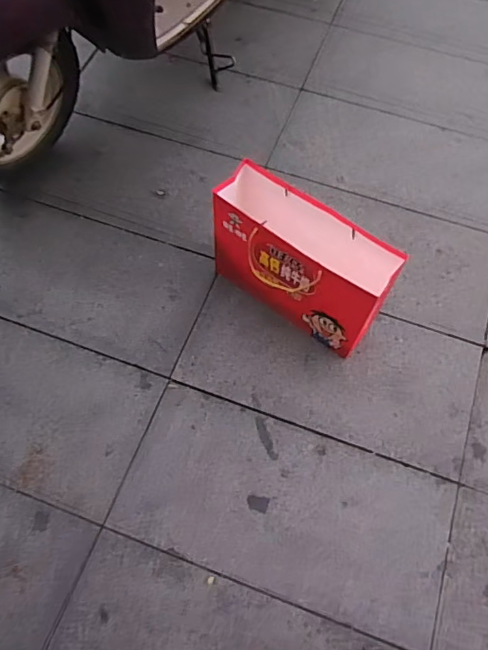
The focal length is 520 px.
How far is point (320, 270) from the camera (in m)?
0.960
